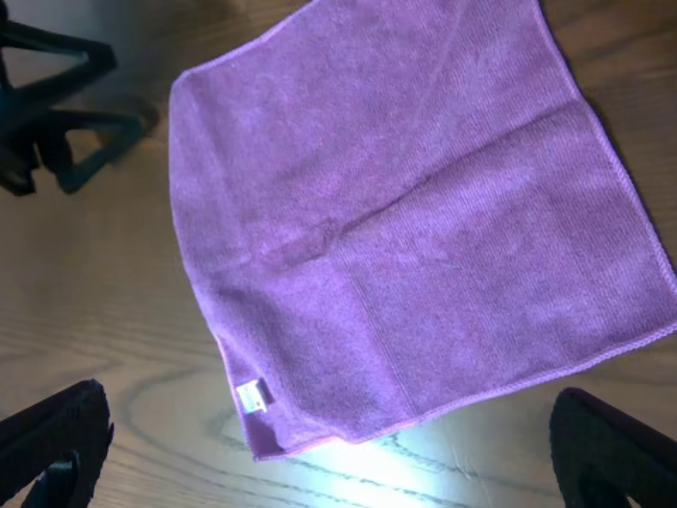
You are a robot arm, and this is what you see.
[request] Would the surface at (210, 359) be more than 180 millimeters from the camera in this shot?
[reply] Yes.
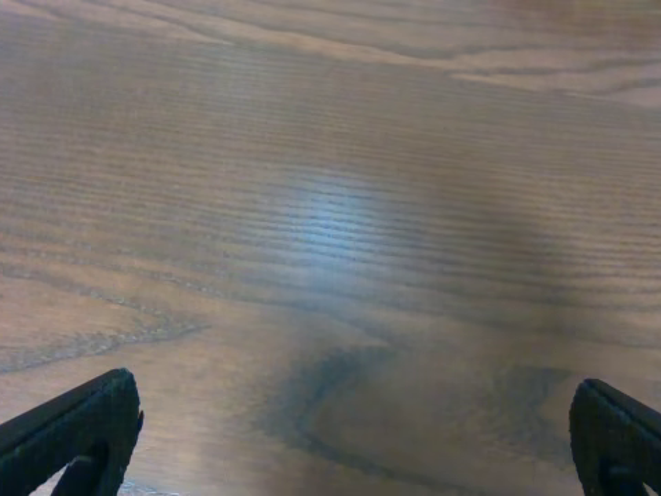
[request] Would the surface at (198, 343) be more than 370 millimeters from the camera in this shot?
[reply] No.
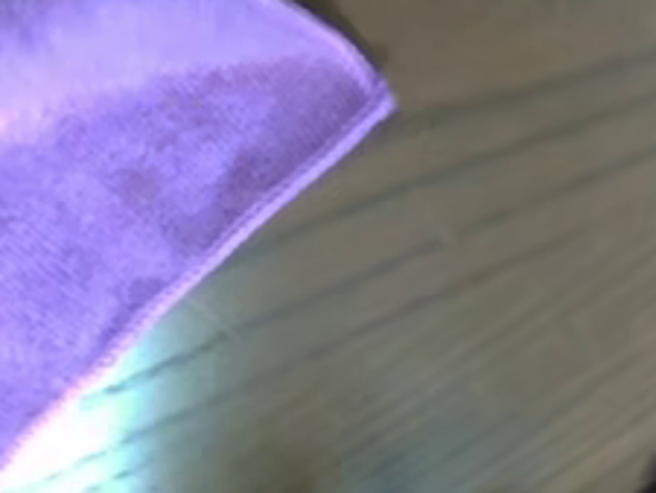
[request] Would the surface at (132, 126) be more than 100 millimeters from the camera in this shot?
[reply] Yes.
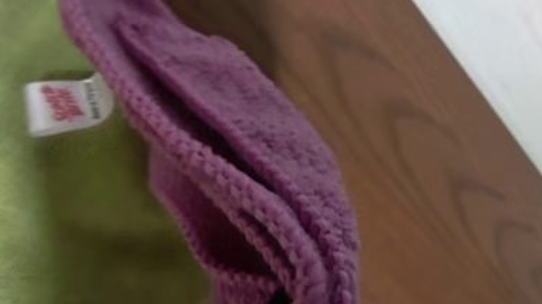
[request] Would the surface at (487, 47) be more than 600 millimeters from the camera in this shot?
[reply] No.
